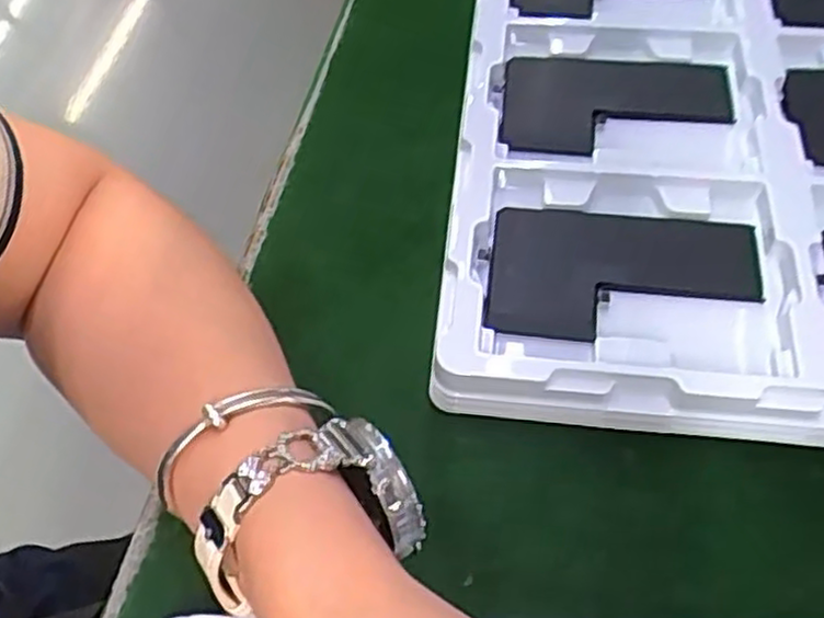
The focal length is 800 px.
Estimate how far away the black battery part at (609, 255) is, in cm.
32.0
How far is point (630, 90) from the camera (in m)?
0.372
